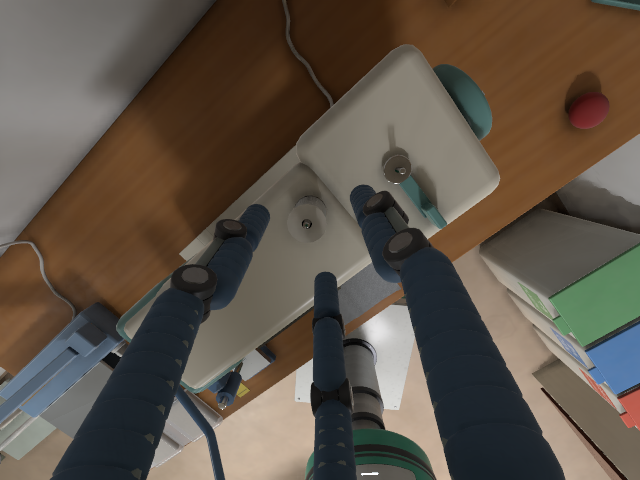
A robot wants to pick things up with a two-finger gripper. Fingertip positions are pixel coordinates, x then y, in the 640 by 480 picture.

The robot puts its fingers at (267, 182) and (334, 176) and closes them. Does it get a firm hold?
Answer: No

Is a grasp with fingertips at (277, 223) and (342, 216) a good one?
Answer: Yes

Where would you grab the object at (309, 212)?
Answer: [[279, 207], [338, 225]]

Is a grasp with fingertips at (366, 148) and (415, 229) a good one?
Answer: No

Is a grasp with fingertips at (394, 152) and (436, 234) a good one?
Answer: Yes

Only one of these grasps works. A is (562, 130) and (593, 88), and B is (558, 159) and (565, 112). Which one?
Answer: A

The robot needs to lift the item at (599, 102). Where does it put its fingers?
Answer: [[578, 136], [585, 86]]

